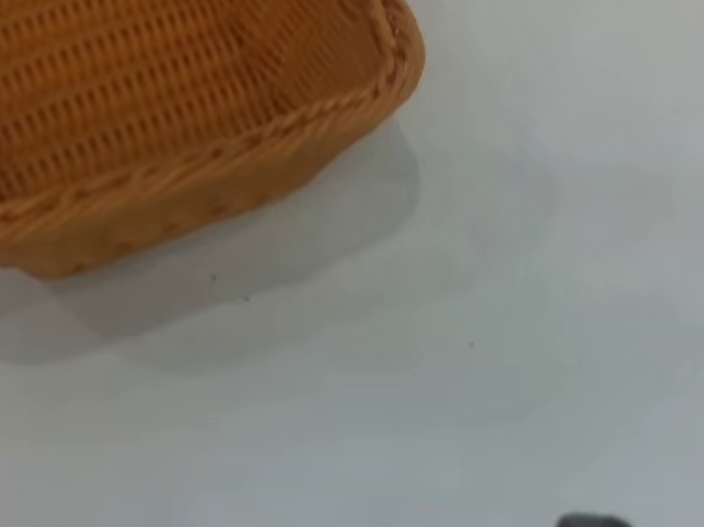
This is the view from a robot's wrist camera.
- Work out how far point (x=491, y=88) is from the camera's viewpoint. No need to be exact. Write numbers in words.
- Four hundred ninety-nine millimetres
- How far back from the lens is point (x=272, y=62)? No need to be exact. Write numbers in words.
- Four hundred eighty-nine millimetres
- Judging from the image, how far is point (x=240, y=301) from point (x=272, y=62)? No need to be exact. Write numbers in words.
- One hundred thirteen millimetres
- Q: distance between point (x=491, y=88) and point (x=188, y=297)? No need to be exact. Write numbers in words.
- One hundred sixty-four millimetres
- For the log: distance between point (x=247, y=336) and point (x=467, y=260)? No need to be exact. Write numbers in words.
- Ninety-four millimetres
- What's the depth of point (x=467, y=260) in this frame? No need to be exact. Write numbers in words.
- Four hundred fifty-five millimetres
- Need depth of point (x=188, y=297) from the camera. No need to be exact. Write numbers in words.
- Four hundred forty-one millimetres
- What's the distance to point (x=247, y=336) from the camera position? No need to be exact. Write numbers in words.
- Four hundred thirty-three millimetres
